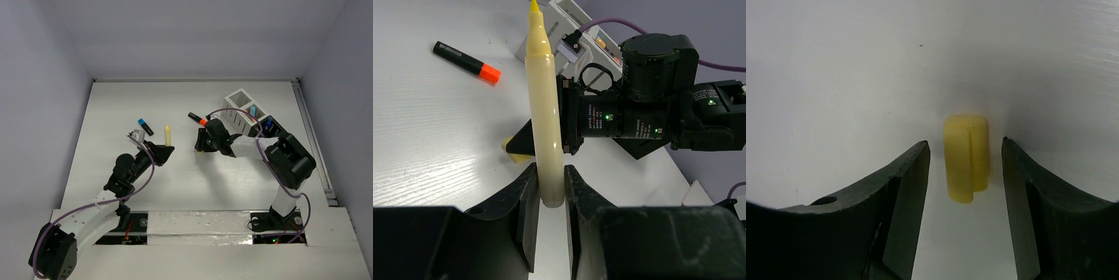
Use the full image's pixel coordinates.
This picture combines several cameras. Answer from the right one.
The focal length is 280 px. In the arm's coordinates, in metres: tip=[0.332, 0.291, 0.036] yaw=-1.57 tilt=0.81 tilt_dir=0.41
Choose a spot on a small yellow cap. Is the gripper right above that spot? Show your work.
Small yellow cap: pixel (965, 165)
Where the gripper would land: (965, 146)
Gap right in the image ≈ 0.005 m
Gap up in the image ≈ -0.006 m
Image right, in the arm's axes = (cos(yaw), sin(yaw)) = (cos(-1.57), sin(-1.57)) = (0.001, -1.000)
Image up, in the arm's axes = (-sin(yaw), cos(yaw)) = (1.000, 0.001)
Move = gap right × image right + gap up × image up = 0.005 × (0.001, -1.000) + (-0.006) × (1.000, 0.001) = (-0.006, -0.005) m
New position = tip + move = (0.332, 0.291) + (-0.006, -0.005) = (0.326, 0.286) m
Distance to move = √((-0.006)² + (-0.005)²) = 0.008 m
Lined up (within 0.02 m)? 0.008 < 0.02, so yes
